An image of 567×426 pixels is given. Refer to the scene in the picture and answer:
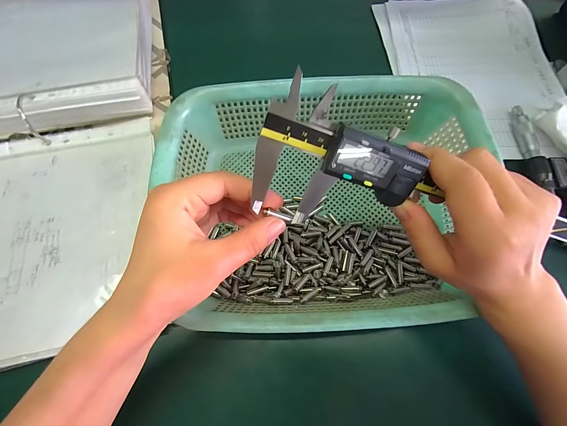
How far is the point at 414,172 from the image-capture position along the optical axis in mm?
164

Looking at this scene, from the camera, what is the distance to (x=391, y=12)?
434 mm

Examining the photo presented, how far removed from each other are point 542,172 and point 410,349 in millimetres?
247

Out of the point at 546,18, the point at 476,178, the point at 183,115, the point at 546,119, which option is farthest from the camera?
the point at 546,18

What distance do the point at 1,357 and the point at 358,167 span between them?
337 millimetres

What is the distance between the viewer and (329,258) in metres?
0.278

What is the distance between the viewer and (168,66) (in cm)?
41.1

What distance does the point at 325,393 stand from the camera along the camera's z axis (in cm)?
26.0

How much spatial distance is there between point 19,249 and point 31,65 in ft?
0.733

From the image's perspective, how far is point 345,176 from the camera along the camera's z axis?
16.3 centimetres

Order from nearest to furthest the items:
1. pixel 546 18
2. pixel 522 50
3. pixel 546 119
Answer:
pixel 546 119 → pixel 522 50 → pixel 546 18

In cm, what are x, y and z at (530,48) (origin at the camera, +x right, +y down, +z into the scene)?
(35.0, -23.1, 39.0)

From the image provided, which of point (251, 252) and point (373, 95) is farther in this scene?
point (373, 95)

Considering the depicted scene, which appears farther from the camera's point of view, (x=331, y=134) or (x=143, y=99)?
(x=143, y=99)

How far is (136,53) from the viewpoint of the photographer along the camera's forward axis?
0.360m

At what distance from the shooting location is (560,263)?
31.8 cm

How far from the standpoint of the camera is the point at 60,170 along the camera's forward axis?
0.326 metres

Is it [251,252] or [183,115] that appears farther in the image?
[183,115]

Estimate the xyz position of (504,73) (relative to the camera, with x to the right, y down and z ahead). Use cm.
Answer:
(30.3, -19.1, 38.0)

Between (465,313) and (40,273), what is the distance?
1.260ft

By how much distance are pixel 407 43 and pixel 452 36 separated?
0.225ft

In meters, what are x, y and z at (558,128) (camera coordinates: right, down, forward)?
(0.313, -0.095, 0.312)

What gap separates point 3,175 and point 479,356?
53.3 centimetres
